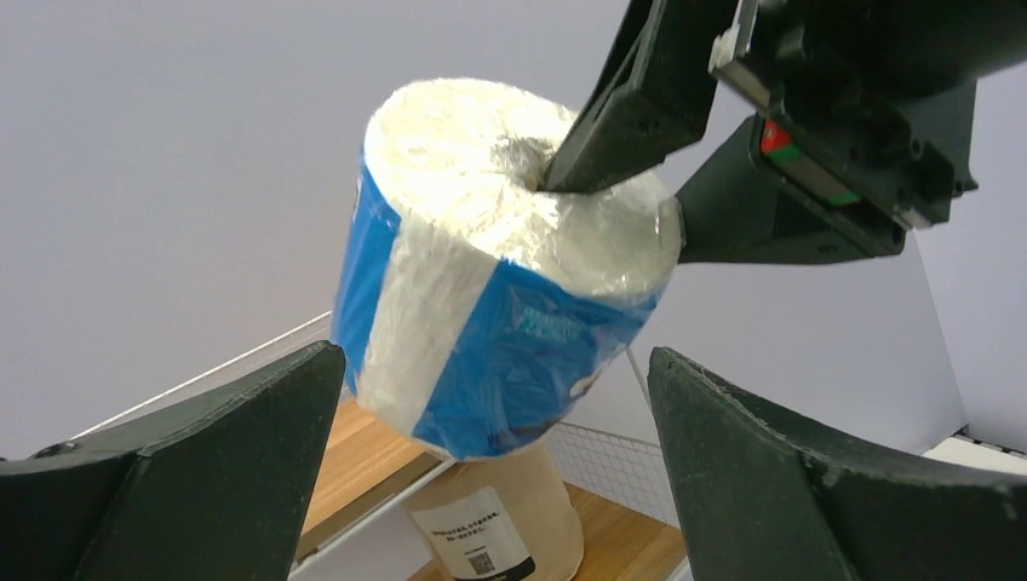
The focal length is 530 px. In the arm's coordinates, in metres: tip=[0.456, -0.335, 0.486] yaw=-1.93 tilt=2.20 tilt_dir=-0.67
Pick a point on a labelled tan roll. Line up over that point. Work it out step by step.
Labelled tan roll: pixel (493, 515)
Spot straight below the gripper: (492, 356)
Offset right in the picture ≈ -0.066 m
Offset up in the picture ≈ 0.156 m (measured in the arm's xy plane; from this camera angle, the point appears below the landing spot)
Picture right, in the arm's axes = (cos(yaw), sin(yaw)) = (cos(-1.93), sin(-1.93)) = (-0.352, -0.936)
Picture up, in the arm's axes = (-sin(yaw), cos(yaw)) = (0.936, -0.352)
Move = offset right × picture right + offset up × picture up = -0.066 × (-0.352, -0.936) + 0.156 × (0.936, -0.352) = (0.169, 0.007) m
New position = tip + move = (0.456, -0.335) + (0.169, 0.007) = (0.625, -0.328) m
Distance to move = √(0.169² + 0.007²) = 0.169 m
Lined up already (within 0.02 m)? 0.169 ≥ 0.02, so no
